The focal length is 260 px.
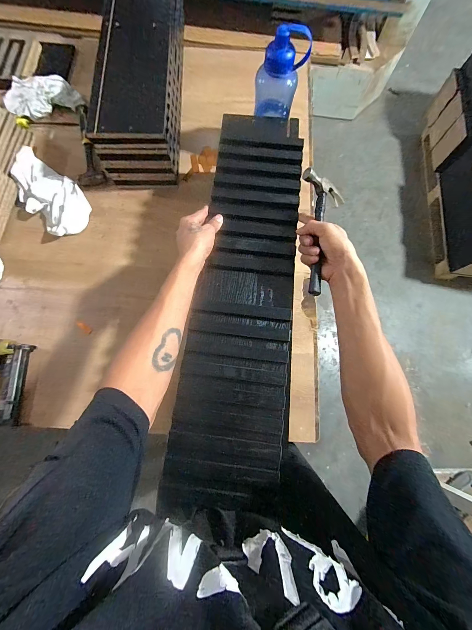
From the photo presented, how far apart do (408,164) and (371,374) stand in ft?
7.974

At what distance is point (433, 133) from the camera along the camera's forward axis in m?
1.803

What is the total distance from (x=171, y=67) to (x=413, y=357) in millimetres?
1868

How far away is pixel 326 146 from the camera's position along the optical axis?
1846mm

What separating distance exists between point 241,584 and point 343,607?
0.271ft

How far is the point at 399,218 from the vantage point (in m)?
1.790

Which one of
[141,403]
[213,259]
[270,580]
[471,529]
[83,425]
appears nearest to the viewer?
[270,580]

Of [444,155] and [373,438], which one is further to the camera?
[444,155]

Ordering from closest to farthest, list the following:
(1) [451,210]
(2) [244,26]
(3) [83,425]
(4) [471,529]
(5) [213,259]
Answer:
(3) [83,425] < (5) [213,259] < (4) [471,529] < (2) [244,26] < (1) [451,210]

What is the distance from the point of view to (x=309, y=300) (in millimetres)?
670

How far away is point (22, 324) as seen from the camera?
2.114 feet

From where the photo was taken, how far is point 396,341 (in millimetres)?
1703

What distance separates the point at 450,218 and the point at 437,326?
0.694m

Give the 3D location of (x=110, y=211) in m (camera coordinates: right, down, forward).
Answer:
(-0.352, -0.289, 0.723)

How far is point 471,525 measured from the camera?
119.8cm

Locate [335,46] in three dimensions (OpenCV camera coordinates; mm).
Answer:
(618, -1664, 1600)

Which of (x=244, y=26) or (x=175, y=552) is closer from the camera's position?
(x=175, y=552)

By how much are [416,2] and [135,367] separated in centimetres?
259.0

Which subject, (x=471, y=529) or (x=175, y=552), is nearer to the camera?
(x=175, y=552)

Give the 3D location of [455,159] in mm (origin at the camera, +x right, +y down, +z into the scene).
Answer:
(1369, -974, 1615)

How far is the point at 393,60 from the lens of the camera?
5.947ft

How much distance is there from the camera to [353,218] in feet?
5.794

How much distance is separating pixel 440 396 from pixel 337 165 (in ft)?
5.254
